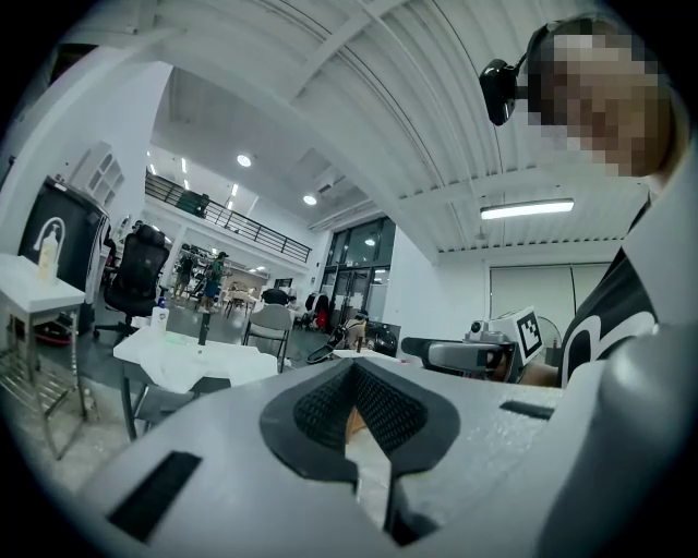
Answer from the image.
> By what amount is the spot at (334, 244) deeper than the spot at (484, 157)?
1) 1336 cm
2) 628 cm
2
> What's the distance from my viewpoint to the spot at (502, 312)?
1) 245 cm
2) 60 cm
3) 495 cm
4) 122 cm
1
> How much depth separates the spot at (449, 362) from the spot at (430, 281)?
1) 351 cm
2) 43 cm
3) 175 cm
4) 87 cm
1
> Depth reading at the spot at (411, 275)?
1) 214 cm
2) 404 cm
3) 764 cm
2
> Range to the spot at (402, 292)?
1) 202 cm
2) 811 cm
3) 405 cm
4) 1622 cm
3
